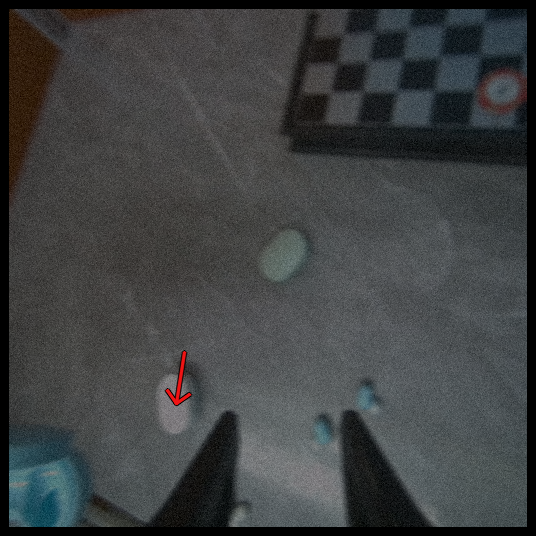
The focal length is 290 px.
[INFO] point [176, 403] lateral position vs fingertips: left: 0.125m
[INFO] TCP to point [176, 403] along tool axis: 0.165m
